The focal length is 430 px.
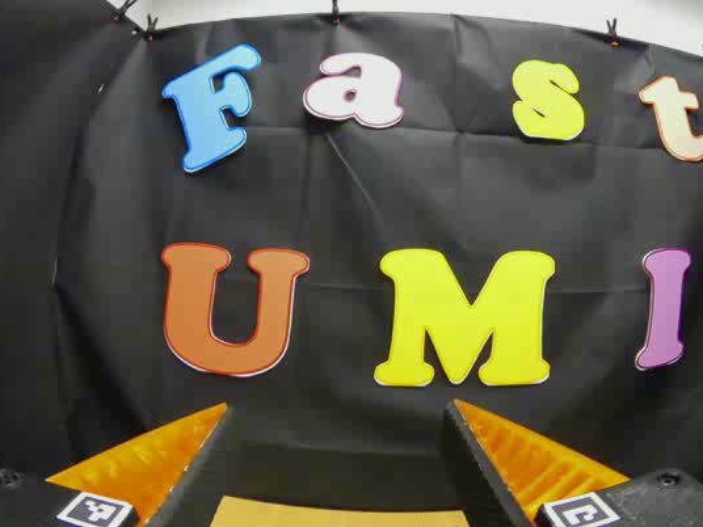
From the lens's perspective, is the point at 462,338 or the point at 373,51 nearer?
the point at 462,338

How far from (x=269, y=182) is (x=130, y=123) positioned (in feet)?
1.32

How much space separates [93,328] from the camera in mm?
731

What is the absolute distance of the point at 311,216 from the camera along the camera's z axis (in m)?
0.79

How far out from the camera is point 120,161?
80.9 centimetres

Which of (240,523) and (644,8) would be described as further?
(644,8)

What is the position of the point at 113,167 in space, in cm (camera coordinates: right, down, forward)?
(-53.1, -23.4, 80.2)

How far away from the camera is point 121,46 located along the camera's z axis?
88.2 cm

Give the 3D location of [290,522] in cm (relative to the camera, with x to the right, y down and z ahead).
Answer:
(-11.3, 56.2, 64.9)

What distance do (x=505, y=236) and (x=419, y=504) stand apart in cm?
62.4

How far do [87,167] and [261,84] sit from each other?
45.4 cm

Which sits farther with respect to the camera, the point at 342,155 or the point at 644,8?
the point at 644,8

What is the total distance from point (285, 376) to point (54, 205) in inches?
25.37

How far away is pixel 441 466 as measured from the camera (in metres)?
0.70

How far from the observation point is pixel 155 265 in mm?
792

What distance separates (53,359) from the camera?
703mm

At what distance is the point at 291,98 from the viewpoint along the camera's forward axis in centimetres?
84.0

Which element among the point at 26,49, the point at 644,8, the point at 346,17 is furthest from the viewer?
the point at 644,8

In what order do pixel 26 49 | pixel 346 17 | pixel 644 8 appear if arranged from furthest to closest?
pixel 644 8
pixel 346 17
pixel 26 49

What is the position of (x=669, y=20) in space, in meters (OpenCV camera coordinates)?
(1.226, -1.014, 0.974)

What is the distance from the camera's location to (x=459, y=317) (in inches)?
28.96

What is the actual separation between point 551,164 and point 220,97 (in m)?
0.74

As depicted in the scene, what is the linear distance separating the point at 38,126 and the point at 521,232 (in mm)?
1046
